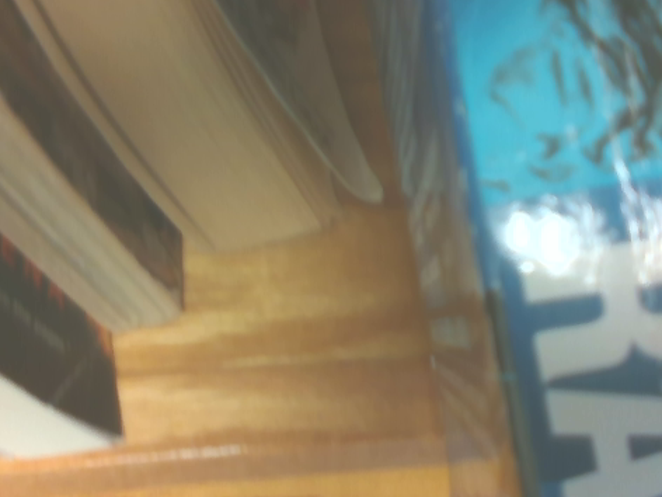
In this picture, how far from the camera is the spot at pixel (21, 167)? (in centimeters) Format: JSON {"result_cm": 13.7}
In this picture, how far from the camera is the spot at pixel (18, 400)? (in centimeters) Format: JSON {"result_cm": 14.9}
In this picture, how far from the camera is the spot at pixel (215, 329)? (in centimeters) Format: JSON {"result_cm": 18.9}
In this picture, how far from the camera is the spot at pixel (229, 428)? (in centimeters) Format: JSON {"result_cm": 17.7}
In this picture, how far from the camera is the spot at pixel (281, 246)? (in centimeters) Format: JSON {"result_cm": 20.0}
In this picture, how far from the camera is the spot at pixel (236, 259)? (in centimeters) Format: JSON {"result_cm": 19.8}
